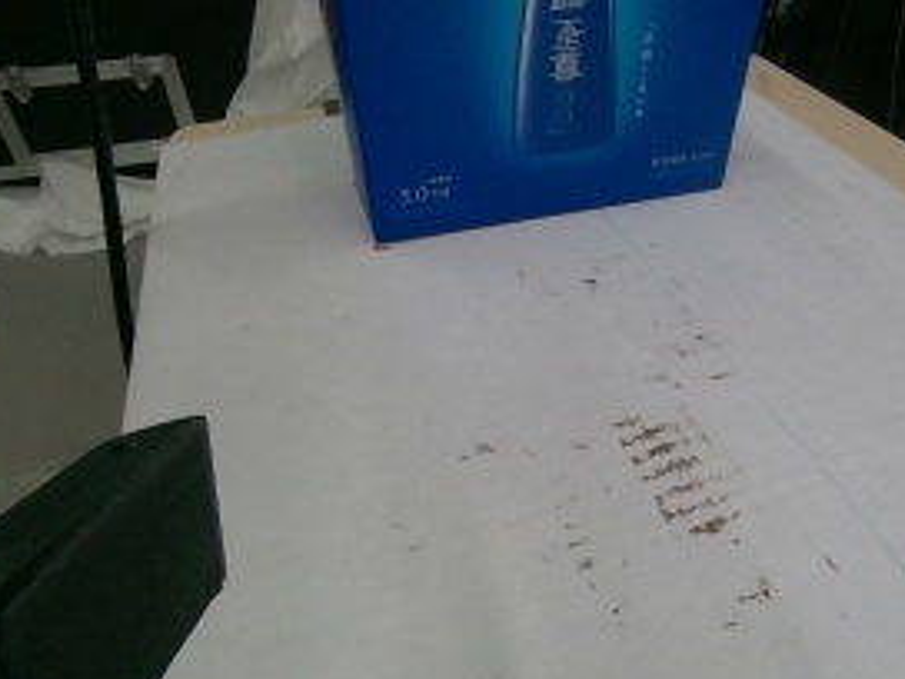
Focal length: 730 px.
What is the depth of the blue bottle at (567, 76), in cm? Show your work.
True size ≈ 5.9 cm
Edge pixels: (517, 76), (613, 76)
Size in pixels = 613 − 517 = 96 px
Distance = focal length × true size / size in pixels = 730 × 5.9 / 96 = 44.9 cm
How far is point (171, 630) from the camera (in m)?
0.08
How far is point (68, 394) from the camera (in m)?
1.36
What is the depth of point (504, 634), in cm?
26.3
